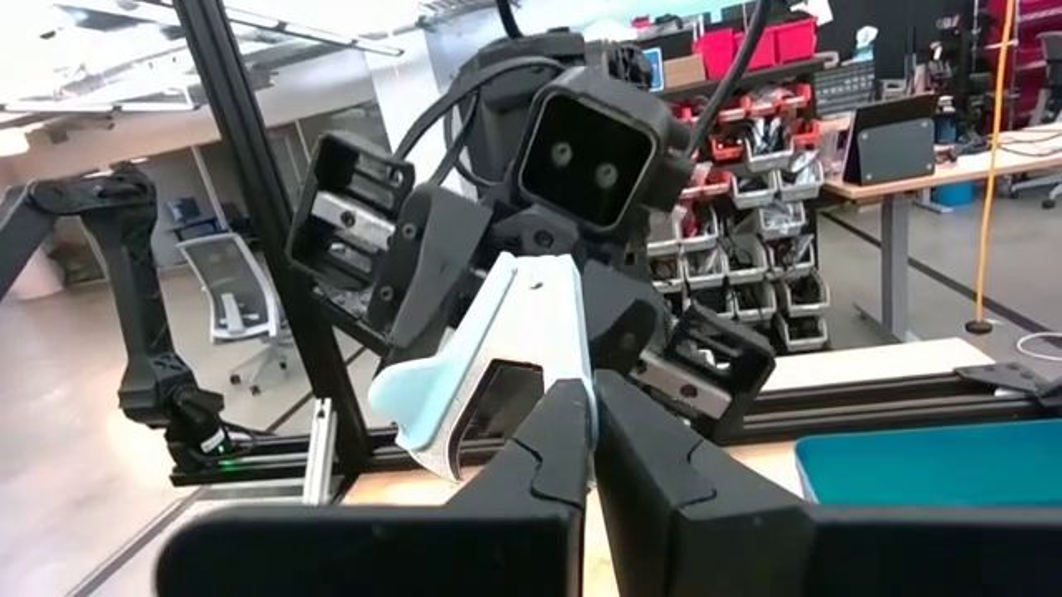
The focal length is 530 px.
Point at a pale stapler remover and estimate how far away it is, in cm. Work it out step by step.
Position in the image: (496, 359)
Edges: (387, 417), (583, 311)
Apparent size = sqrt((583 - 387)^2 + (417 - 311)^2) = 223 px
Physical size ≈ 5.3 cm
Distance = focal length * physical size / apparent size = 530 * 5.3 / 223 = 12.6 cm
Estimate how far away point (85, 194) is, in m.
0.61
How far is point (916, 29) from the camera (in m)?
3.81
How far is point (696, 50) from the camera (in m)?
1.95
